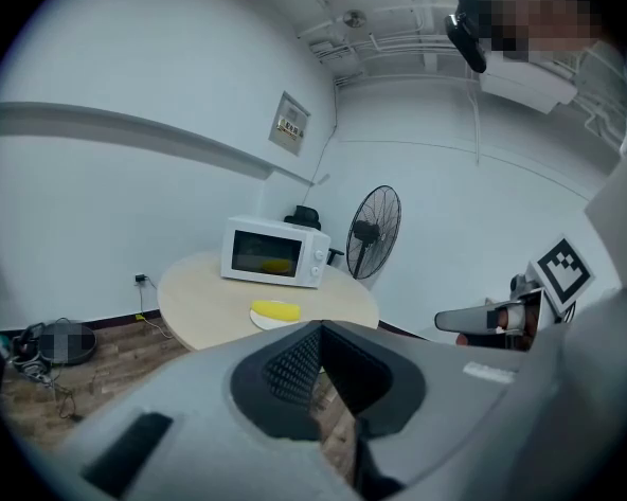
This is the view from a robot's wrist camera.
Work out how far point column 327, row 95 is from point column 296, row 247. Answer in inches. Just the number.
87.2
depth check: point column 169, row 272 beyond point column 175, row 225?
no
Checking: how far is point column 327, row 95 from my camera right now in inches? Just the number.
62.0
Estimate the distance from the camera to point column 257, row 153. Answer in inches. Just the number.
48.8
Determine whether point column 263, row 141 is located at a distance greater than 100 inches from the camera.
no
Please tell me the depth of point column 269, row 234 as seen from the camera. Answer in inches. Just the number.
24.5
What's the distance from my viewpoint to point column 296, row 247 in inches? Just the number.
26.1
